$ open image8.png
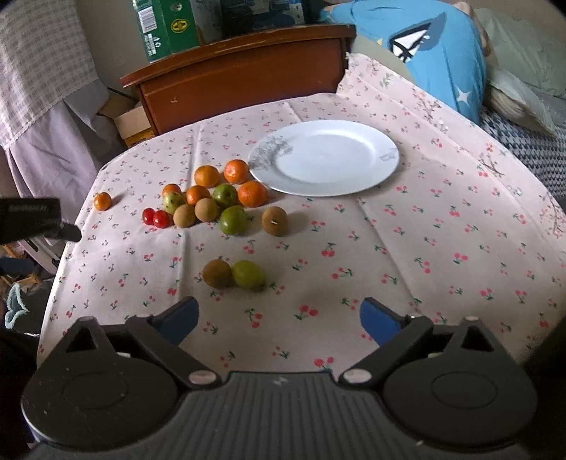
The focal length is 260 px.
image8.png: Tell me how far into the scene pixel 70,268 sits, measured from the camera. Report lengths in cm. Looking through the camera, pixel 70,268 is about 29 cm away.
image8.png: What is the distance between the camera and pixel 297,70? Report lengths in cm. From the lens, pixel 297,70 is about 48 cm away.
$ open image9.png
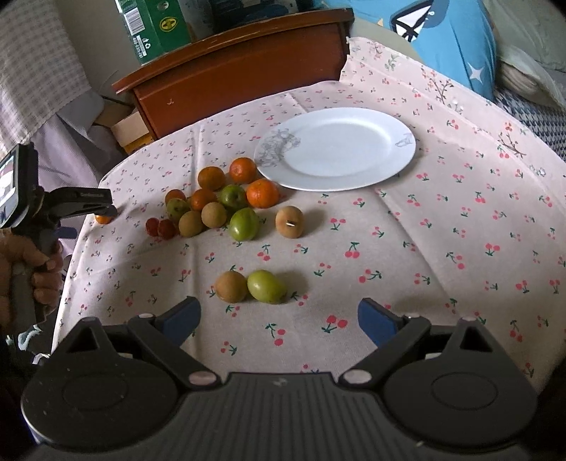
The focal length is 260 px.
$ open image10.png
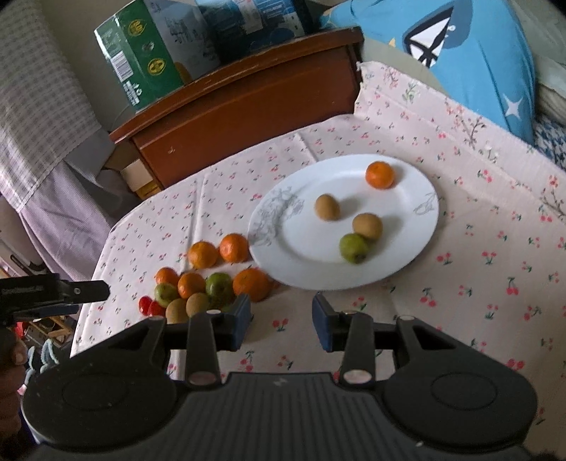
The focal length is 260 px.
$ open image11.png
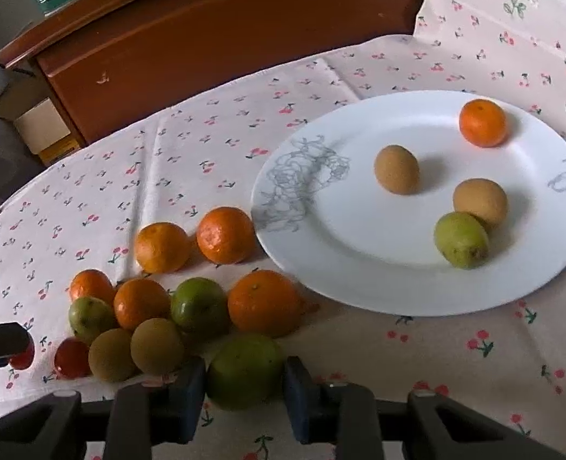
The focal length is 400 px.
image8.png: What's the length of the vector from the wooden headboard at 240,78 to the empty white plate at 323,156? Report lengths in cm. In the real scene, the wooden headboard at 240,78 and the empty white plate at 323,156 are separated by 29 cm, point to point.
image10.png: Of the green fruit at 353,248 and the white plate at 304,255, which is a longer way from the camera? Checking the green fruit at 353,248 against the white plate at 304,255, the farther from the camera turns out to be the white plate.
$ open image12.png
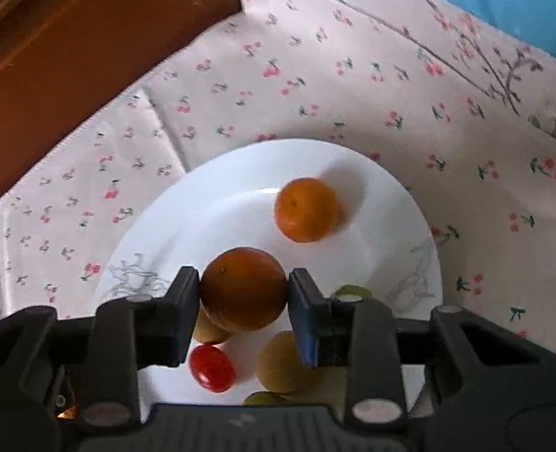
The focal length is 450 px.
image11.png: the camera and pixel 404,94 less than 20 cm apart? nope
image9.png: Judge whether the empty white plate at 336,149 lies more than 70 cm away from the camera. nope
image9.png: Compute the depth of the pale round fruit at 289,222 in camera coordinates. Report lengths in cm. Looking through the camera, the pale round fruit at 289,222 is about 23 cm away.
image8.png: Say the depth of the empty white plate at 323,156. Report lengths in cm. The empty white plate at 323,156 sits 35 cm from the camera.
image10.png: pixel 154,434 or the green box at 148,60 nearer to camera In the depth comparison of pixel 154,434 and the green box at 148,60, the closer one is pixel 154,434.
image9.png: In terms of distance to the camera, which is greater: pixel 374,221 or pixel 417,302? Checking pixel 374,221 against pixel 417,302, the farther from the camera turns out to be pixel 374,221.
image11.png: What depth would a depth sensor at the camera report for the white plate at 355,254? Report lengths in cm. The white plate at 355,254 appears at a camera distance of 20 cm.
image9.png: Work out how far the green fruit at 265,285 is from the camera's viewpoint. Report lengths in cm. The green fruit at 265,285 has a depth from the camera of 19 cm.
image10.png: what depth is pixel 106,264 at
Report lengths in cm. The distance from the camera to pixel 106,264 is 41 cm.
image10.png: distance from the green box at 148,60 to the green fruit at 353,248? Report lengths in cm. In the real scene, the green box at 148,60 and the green fruit at 353,248 are separated by 43 cm, point to point.
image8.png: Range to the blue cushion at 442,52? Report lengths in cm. Relative to the camera, the blue cushion at 442,52 sits at a depth of 22 cm.
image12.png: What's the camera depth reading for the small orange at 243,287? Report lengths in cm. The z-distance from the camera to the small orange at 243,287 is 14 cm.
